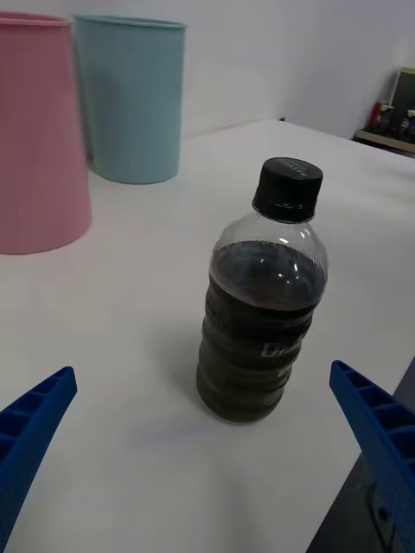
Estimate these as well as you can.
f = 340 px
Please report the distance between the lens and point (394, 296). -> 0.386 m
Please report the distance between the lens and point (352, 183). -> 0.650 m
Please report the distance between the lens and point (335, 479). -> 0.225 m
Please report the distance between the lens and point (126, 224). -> 0.465 m
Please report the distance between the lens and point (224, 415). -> 0.248 m
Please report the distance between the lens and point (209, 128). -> 0.814 m
